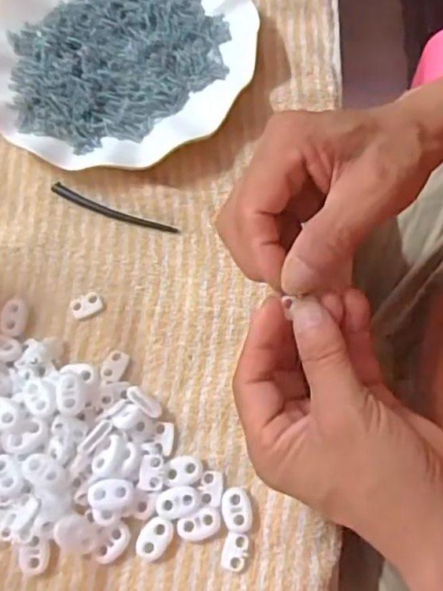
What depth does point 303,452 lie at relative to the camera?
0.265 m

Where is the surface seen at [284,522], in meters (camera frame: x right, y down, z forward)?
(0.033, 0.119, 0.312)

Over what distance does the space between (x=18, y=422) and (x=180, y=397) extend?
0.086 metres

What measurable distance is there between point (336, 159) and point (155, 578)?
23.0 cm

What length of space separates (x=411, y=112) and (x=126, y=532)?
0.860 ft

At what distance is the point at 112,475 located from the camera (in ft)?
1.032

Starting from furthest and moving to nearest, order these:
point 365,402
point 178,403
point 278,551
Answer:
point 178,403
point 278,551
point 365,402

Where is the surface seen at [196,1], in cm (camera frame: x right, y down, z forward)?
(-1.7, -20.6, 41.7)

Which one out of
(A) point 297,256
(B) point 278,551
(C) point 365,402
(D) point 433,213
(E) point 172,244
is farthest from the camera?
(D) point 433,213

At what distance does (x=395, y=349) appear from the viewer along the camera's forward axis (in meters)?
0.389

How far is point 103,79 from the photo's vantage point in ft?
1.325

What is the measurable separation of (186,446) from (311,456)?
0.093 meters

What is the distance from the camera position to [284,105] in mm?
393

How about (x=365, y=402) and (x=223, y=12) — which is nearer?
(x=365, y=402)

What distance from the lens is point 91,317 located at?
14.24 inches

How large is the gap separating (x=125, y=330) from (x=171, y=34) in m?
0.209

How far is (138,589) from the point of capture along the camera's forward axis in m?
0.310

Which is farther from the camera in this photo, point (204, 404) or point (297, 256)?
point (204, 404)

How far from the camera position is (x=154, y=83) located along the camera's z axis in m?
0.404

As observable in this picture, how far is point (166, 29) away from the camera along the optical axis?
0.413 m

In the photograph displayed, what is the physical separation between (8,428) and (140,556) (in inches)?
3.77

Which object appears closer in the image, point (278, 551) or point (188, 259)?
point (278, 551)

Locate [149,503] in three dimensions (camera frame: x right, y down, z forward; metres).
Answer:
(-0.037, 0.110, 0.320)
